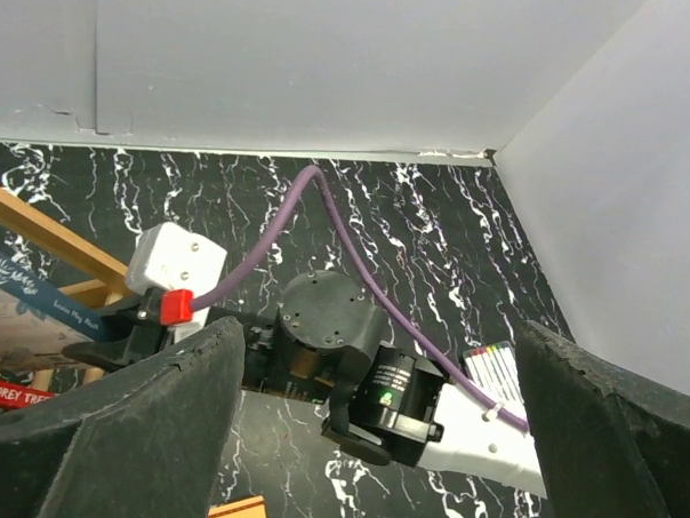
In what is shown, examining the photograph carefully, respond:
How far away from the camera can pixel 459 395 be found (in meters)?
0.358

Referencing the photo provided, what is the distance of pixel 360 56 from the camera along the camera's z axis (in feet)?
2.438

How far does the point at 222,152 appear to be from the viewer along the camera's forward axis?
799 mm

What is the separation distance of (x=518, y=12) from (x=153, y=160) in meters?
0.596

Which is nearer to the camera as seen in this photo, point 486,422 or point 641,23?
point 486,422

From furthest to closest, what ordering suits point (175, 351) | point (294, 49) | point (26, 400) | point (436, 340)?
point (436, 340) → point (294, 49) → point (26, 400) → point (175, 351)

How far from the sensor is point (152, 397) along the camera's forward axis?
93mm

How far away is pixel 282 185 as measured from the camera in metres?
0.813

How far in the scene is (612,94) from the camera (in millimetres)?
834

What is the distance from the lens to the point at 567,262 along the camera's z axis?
93.6 centimetres

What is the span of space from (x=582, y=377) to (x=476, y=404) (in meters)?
0.277

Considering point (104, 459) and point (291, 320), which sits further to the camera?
point (291, 320)

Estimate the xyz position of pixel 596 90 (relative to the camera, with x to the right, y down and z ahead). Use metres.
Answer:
(0.460, -0.307, 0.865)

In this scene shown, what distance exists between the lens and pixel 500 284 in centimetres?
89.0

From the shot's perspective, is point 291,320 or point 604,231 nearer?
point 291,320

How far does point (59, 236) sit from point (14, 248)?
8.59 inches

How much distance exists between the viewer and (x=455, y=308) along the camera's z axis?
81.9 centimetres

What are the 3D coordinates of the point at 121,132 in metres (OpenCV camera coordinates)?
(-0.321, -0.183, 0.741)

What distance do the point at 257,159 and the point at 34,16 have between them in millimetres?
335

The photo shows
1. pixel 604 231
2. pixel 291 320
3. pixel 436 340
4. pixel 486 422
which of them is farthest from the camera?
pixel 604 231

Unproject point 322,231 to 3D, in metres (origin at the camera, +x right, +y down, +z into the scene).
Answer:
(-0.033, -0.043, 0.795)

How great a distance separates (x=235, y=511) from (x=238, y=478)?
42 millimetres

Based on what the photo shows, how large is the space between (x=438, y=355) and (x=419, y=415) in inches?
1.96
